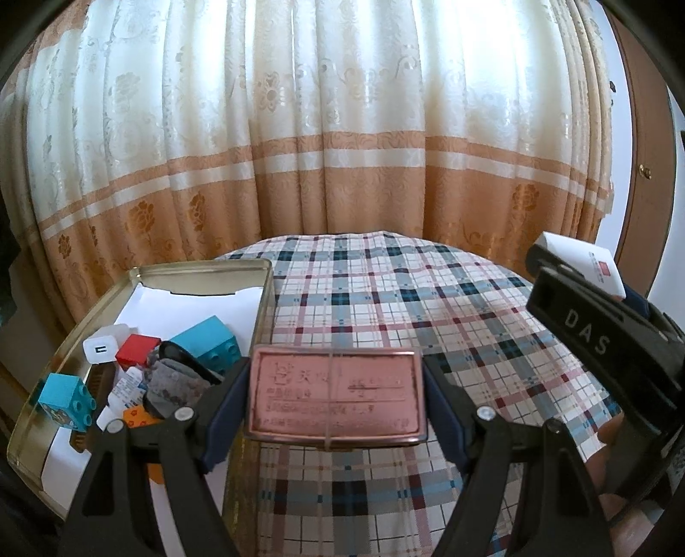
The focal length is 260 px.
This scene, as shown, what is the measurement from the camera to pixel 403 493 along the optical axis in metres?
0.121

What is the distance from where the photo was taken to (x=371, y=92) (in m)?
0.357

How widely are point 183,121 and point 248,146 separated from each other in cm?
15.3

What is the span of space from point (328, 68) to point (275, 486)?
536 mm

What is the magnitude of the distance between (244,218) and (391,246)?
29.1 cm

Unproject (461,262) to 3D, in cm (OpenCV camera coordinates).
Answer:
(18.4, -4.5, 34.7)

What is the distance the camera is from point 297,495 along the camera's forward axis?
124 mm

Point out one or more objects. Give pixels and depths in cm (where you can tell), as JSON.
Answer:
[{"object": "white charger cube", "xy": [99, 349]}, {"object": "red brick", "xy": [137, 349], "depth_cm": 16.7}, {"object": "plaid cloth", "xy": [385, 291], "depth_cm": 30.7}, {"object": "open gold tin box", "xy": [206, 268], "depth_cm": 28.2}, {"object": "flat pink tin", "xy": [336, 392], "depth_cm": 9.5}]

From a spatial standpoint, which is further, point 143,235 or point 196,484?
point 143,235

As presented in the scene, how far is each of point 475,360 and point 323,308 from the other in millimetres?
166

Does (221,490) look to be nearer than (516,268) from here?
Yes

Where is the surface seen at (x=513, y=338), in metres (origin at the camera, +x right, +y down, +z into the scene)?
(0.181, 0.046, 0.219)

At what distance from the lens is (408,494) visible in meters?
0.120

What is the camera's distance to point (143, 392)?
0.434 feet

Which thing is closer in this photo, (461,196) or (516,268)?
(461,196)

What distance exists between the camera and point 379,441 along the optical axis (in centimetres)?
8.3

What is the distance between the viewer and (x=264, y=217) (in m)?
0.496

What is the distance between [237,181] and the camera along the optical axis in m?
0.444
